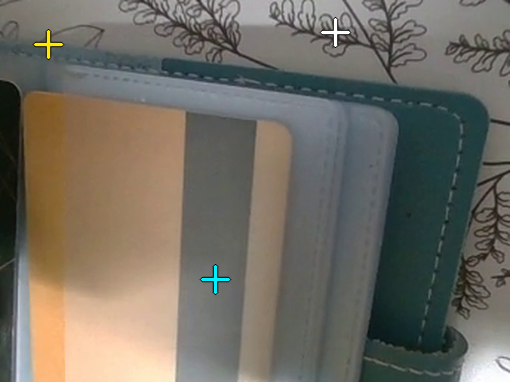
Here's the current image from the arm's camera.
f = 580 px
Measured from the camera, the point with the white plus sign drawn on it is 10.2 cm away.
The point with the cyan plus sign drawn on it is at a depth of 10.4 cm.
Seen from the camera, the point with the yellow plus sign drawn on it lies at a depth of 11.8 cm.
